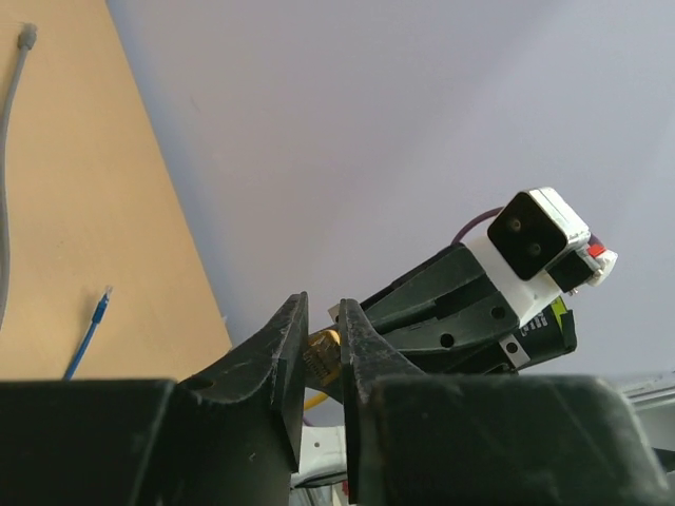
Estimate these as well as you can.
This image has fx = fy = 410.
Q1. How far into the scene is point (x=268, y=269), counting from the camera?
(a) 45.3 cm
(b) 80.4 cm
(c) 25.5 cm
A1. (b) 80.4 cm

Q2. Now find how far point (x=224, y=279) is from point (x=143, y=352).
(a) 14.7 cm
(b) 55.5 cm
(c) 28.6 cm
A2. (c) 28.6 cm

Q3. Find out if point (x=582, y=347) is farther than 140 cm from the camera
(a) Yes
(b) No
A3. (b) No

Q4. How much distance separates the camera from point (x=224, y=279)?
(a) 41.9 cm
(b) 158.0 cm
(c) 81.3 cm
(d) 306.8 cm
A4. (c) 81.3 cm

